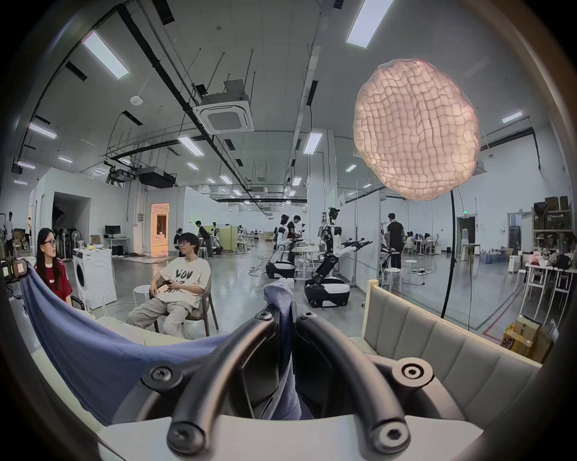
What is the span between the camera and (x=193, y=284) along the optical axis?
4.578 ft

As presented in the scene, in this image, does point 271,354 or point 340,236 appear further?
point 340,236

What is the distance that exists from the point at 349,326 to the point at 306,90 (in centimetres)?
443.9

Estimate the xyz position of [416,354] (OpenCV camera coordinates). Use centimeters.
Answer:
(52.0, 50.1, 43.9)

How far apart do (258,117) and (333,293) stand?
576.6 centimetres

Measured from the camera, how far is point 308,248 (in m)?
3.895

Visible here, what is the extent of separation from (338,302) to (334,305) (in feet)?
0.259

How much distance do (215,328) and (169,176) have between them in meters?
6.621

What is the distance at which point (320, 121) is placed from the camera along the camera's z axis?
17.087ft

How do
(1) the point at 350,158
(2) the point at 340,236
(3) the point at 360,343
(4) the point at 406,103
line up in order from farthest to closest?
(1) the point at 350,158, (2) the point at 340,236, (3) the point at 360,343, (4) the point at 406,103

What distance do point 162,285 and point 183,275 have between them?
25.9 cm

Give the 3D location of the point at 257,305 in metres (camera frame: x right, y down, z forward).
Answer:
(-0.494, 1.181, 2.498)

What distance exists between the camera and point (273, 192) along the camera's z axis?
24.109 ft

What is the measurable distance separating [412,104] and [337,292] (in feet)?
7.814

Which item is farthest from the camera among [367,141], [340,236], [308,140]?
[308,140]

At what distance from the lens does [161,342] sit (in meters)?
0.704

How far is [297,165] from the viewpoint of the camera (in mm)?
6783

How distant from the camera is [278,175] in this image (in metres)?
7.628

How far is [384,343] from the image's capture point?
26.39 inches

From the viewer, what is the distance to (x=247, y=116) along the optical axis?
8.787 feet

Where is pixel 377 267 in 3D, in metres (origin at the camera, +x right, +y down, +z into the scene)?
(1.362, 0.560, 2.353)

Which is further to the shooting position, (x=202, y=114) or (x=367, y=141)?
(x=202, y=114)

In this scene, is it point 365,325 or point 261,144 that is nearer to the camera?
point 365,325
